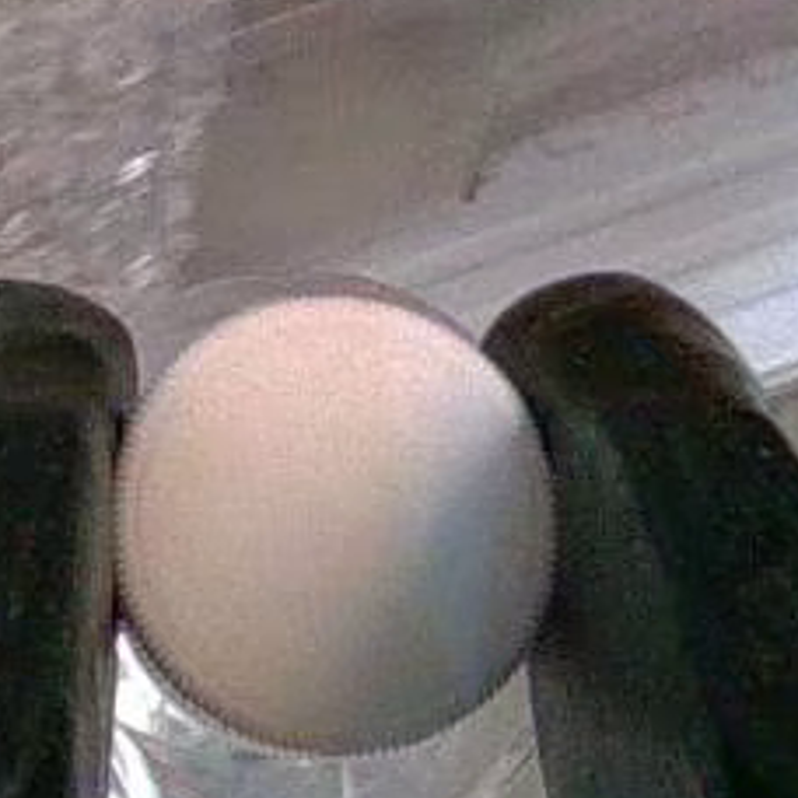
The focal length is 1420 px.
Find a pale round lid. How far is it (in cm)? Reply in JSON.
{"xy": [330, 474], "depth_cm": 8.5}
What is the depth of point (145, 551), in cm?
8.3
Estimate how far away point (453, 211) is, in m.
0.620
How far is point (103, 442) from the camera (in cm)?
8.5
